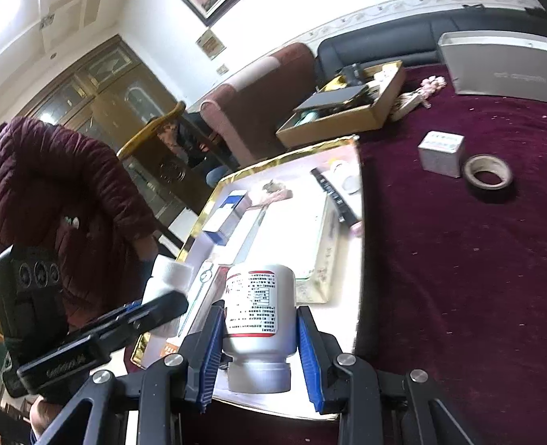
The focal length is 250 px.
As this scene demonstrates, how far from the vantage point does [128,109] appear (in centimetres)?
251.4

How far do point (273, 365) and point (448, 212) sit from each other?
0.213 metres

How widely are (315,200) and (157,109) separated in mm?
3310

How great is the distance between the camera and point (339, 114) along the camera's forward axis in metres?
0.339

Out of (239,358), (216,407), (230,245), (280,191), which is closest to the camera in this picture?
(239,358)

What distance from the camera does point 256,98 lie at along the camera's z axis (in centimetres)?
133.5

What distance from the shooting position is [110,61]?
221.4 cm

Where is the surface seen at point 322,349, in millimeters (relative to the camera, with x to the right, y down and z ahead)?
(19, 47, 83)

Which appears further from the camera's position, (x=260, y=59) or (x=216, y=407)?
(x=260, y=59)

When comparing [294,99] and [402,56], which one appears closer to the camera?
[402,56]

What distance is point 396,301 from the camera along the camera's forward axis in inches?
6.83

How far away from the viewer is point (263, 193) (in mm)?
342

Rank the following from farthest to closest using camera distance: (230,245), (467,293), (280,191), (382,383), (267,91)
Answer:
(267,91)
(280,191)
(230,245)
(467,293)
(382,383)

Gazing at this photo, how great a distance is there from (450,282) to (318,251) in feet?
0.372

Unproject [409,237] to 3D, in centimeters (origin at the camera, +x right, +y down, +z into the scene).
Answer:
(12.7, 1.1, 20.7)

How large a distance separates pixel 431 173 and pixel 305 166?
17.6 centimetres

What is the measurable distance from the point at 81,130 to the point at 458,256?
3331mm

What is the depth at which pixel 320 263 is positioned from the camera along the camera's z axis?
0.643 ft

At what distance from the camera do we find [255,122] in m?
1.373

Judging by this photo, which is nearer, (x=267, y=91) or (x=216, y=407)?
(x=216, y=407)

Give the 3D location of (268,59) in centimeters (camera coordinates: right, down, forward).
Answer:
(-1.7, -107.0, 137.3)

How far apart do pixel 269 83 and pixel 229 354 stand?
1.570 metres

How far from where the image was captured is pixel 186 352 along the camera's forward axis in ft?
0.258
